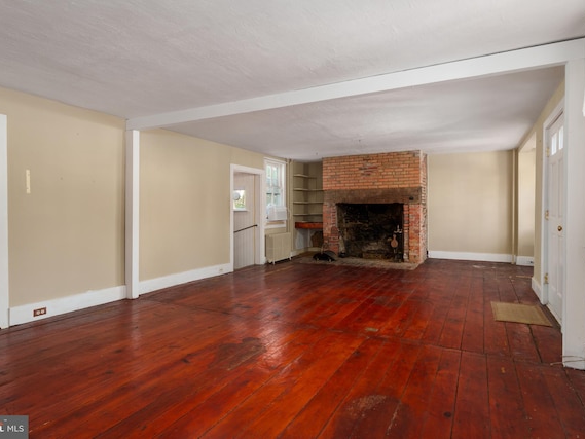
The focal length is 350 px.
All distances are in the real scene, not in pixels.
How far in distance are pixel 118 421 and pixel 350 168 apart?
22.4 feet

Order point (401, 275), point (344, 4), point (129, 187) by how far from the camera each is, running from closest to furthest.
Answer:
point (344, 4)
point (129, 187)
point (401, 275)

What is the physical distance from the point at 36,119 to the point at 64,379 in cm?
285

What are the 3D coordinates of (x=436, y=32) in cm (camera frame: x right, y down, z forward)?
(102, -133, 248)

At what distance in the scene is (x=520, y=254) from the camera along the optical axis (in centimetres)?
716

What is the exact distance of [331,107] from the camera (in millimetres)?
4225

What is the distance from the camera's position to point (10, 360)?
274 cm

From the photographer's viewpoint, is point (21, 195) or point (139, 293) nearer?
point (21, 195)

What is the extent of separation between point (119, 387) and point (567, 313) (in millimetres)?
3299

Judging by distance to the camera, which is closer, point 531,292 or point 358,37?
point 358,37

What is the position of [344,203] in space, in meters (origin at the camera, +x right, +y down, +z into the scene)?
(1.21, -0.38, 8.08)

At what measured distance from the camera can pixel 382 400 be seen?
7.11 ft

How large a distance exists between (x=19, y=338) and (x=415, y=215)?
6.77 metres

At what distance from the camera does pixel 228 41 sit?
2571 mm

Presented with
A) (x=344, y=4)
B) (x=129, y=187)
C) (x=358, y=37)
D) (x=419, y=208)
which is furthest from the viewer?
(x=419, y=208)

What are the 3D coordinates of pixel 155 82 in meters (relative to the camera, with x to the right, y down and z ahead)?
(-1.34, -1.34, 3.36)

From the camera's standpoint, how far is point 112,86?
11.3 ft

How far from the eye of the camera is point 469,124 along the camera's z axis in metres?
5.19

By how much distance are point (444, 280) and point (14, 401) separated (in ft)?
18.3

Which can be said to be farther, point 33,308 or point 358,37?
point 33,308

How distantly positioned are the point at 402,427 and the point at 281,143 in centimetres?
530

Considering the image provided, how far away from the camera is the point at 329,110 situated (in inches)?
172

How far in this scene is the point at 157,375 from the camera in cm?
249
